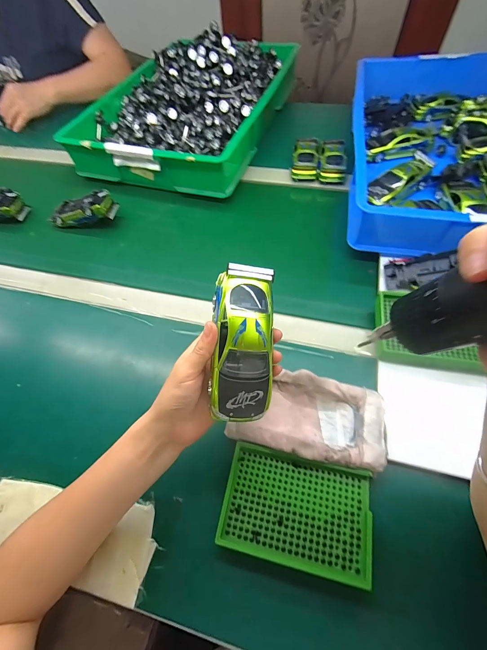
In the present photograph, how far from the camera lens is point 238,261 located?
66.7 cm

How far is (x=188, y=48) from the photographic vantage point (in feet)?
2.25

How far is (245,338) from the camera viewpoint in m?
0.23

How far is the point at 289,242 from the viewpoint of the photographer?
633mm

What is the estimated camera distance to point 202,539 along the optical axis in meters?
0.28

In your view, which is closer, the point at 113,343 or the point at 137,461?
the point at 137,461

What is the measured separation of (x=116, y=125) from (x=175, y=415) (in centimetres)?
61.7

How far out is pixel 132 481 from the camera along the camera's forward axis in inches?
9.79

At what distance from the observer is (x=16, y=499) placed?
30.6 cm

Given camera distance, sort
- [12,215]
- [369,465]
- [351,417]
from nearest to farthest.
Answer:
1. [369,465]
2. [351,417]
3. [12,215]

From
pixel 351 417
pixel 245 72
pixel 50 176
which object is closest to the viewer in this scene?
pixel 351 417

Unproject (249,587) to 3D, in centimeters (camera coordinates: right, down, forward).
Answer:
(0.6, 24.5, 26.8)

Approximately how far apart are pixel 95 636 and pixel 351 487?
42.2cm

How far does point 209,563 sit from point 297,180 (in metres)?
0.60

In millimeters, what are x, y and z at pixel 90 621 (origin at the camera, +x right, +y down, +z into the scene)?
(-214, 413, 399)

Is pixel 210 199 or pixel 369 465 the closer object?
pixel 369 465

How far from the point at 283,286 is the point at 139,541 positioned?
531mm

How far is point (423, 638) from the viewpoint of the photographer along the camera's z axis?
0.810 feet

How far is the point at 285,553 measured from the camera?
262 millimetres

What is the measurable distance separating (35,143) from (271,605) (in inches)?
44.51

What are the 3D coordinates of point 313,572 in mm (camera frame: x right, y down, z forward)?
(62, 218, 252)

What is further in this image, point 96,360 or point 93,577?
point 96,360

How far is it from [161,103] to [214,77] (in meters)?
0.14
